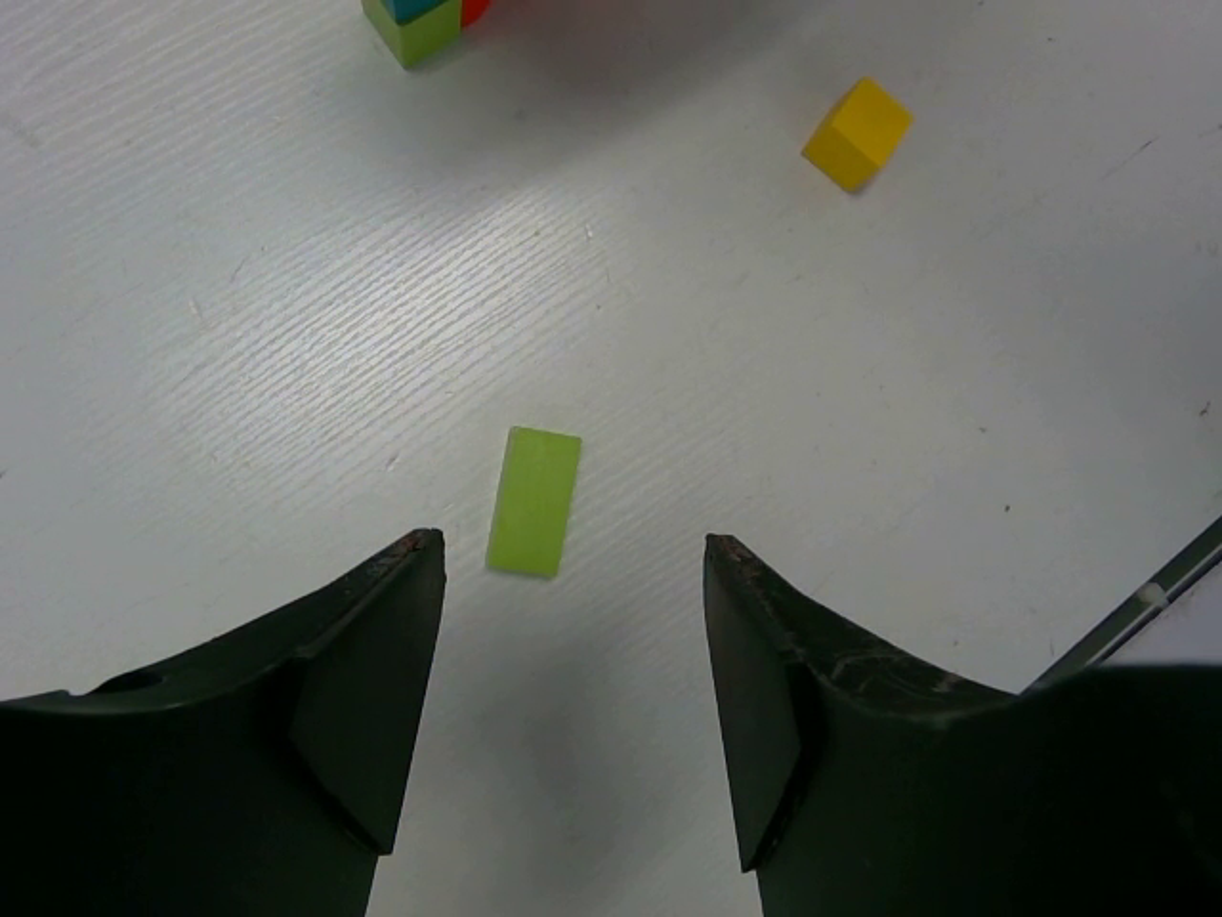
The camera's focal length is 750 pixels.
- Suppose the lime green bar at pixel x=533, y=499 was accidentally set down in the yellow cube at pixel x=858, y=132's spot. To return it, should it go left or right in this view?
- Left
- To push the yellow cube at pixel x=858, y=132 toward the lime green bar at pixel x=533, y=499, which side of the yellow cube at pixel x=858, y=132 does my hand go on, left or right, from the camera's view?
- Right
